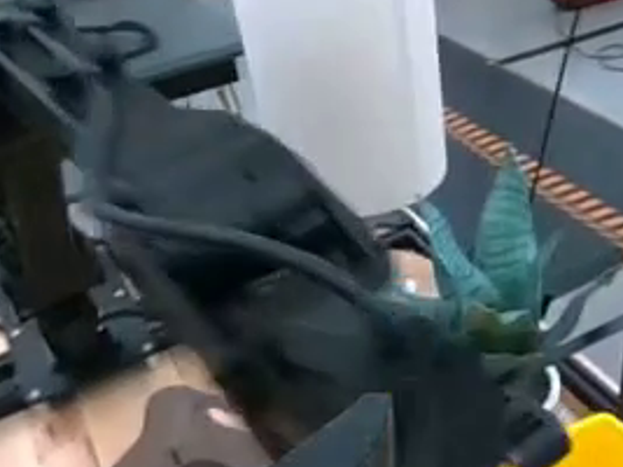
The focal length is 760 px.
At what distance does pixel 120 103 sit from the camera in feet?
1.208

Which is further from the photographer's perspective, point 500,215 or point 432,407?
point 500,215

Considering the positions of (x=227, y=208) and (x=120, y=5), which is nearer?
(x=227, y=208)

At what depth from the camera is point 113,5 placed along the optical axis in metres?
1.347

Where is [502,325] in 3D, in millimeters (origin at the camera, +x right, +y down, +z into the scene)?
(122, 59, 470)

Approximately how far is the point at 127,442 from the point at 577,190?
213.0 centimetres

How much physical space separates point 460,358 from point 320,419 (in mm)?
54

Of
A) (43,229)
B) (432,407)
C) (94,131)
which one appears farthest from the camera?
(43,229)

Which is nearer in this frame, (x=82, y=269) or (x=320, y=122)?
(x=320, y=122)

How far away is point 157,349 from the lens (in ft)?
2.680

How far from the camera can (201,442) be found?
0.671 meters

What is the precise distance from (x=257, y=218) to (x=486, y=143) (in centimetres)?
274.7

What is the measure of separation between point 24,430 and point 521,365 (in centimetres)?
50.5

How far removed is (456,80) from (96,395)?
2971 millimetres

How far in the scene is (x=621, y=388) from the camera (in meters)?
0.515

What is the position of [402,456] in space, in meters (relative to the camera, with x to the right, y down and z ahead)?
(0.030, 0.074, 0.245)

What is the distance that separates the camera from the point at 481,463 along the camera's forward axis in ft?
0.854

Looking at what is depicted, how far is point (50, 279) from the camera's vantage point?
711 mm

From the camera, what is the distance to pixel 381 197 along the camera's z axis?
2.143 ft

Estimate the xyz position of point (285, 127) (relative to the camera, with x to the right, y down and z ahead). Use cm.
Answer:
(-1.7, -8.6, 65.0)

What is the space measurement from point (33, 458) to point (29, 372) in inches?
3.87

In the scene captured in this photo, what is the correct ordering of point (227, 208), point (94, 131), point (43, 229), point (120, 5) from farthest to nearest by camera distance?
point (120, 5), point (43, 229), point (94, 131), point (227, 208)

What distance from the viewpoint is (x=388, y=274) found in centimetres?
30.4
